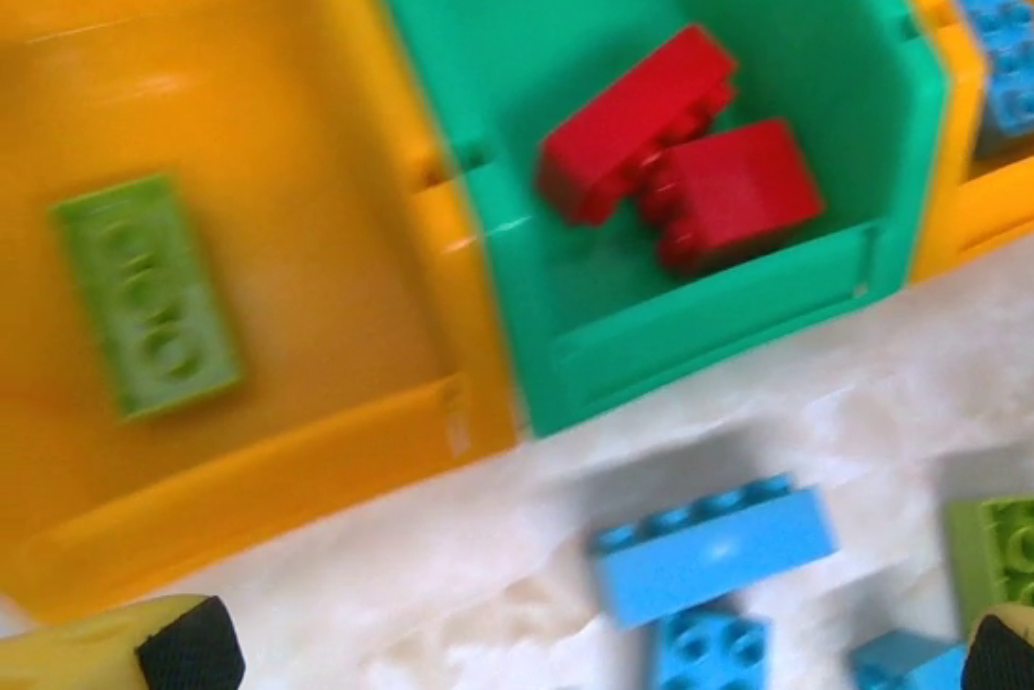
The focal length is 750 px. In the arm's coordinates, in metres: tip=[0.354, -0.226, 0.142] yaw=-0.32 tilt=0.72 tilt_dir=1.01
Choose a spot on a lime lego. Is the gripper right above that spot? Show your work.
Lime lego: pixel (148, 295)
Going straight down, the gripper lands at: (507, 588)
Gap right in the image ≈ -0.104 m
Gap up in the image ≈ 0.078 m
Image right, in the arm's axes = (cos(yaw), sin(yaw)) = (cos(-0.32), sin(-0.32)) = (0.949, -0.315)
Image up, in the arm's axes = (-sin(yaw), cos(yaw)) = (0.315, 0.949)
Move = gap right × image right + gap up × image up = -0.104 × (0.949, -0.315) + 0.078 × (0.315, 0.949) = (-0.074, 0.107) m
Goal = tip + move = (0.354, -0.226) + (-0.074, 0.107) = (0.280, -0.119) m
Distance to move = √((-0.074)² + 0.107²) = 0.130 m
Lined up (within 0.02 m)? 0.130 ≥ 0.02, so no
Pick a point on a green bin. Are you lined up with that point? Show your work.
Green bin: pixel (568, 352)
Going straight down, the gripper lands at: (507, 588)
Gap right in the image ≈ 0.009 m
Gap up in the image ≈ 0.059 m
Image right, in the arm's axes = (cos(yaw), sin(yaw)) = (cos(-0.32), sin(-0.32)) = (0.949, -0.315)
Image up, in the arm's axes = (-sin(yaw), cos(yaw)) = (0.315, 0.949)
Move = gap right × image right + gap up × image up = 0.009 × (0.949, -0.315) + 0.059 × (0.315, 0.949) = (0.027, 0.053) m
Goal = tip + move = (0.354, -0.226) + (0.027, 0.053) = (0.381, -0.173) m
Distance to move = √(0.027² + 0.053²) = 0.059 m
Lined up (within 0.02 m)? 0.059 ≥ 0.02, so no
